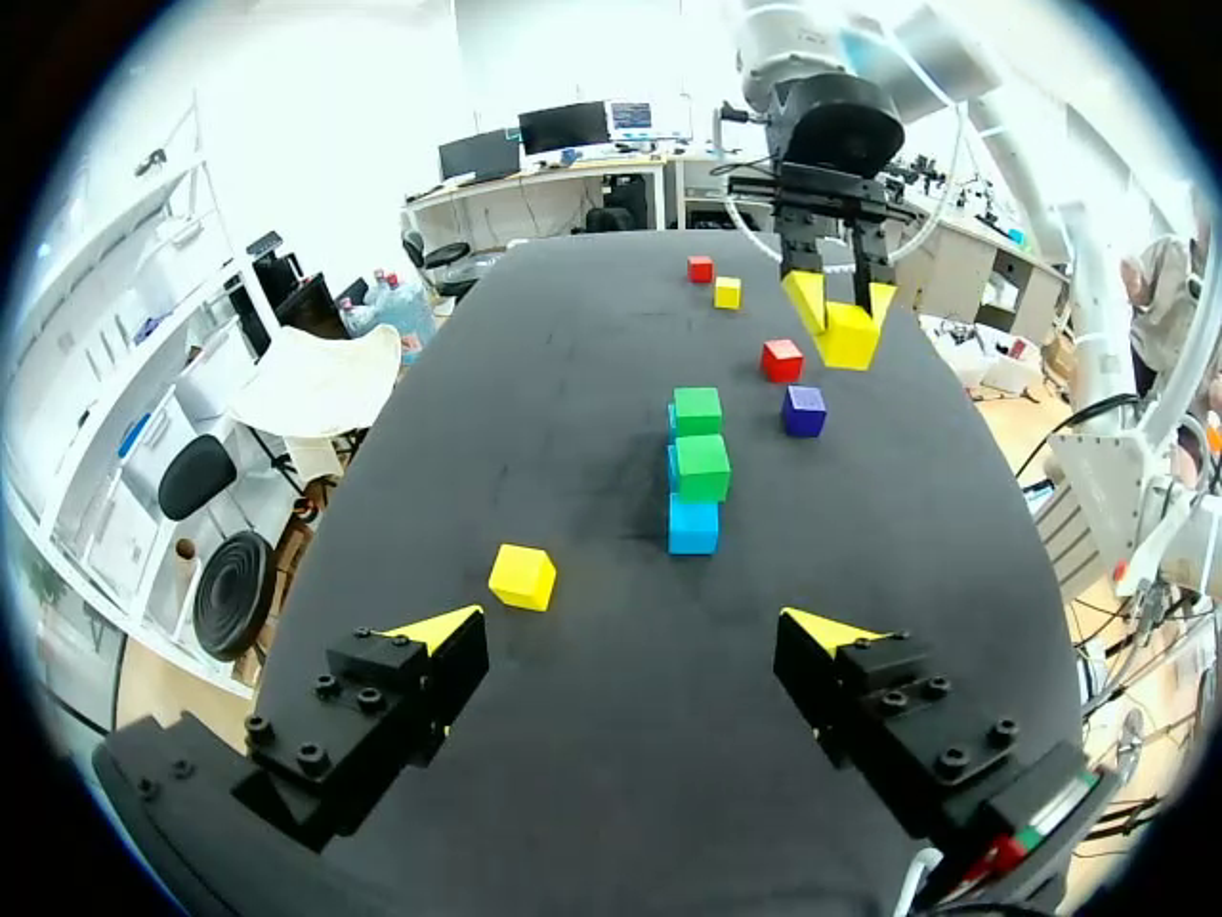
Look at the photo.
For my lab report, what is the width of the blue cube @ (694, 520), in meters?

approx. 0.031 m

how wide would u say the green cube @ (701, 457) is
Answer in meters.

approx. 0.031 m

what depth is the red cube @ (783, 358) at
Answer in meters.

approx. 0.351 m

